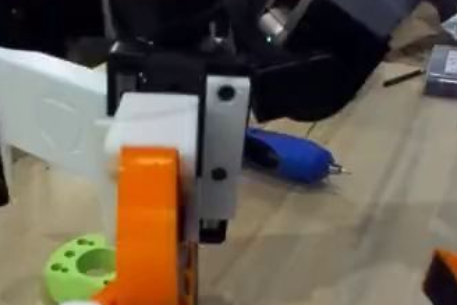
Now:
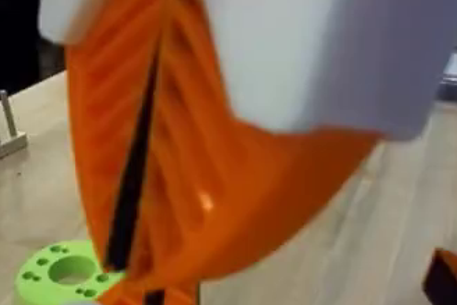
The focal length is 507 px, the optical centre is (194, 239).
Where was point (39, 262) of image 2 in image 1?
[67, 254]
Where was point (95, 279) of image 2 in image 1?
hidden
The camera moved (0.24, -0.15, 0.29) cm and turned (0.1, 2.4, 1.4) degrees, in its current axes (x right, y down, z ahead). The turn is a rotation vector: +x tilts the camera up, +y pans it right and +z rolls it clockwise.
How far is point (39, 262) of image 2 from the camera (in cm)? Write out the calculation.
Match in image 1: (67, 254)
Lens distortion: small
Corrected for the turn = (67, 254) rotated by (-0.1, -2.4, -1.4) degrees = (45, 258)
Shift in x = 45 − 39 = 6 px, too small to triangulate
Estimated depth ≈ 43.0 cm
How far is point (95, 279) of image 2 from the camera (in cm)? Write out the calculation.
Match in image 1: hidden, so can't triangulate
Estimated depth ≈ 40.6 cm
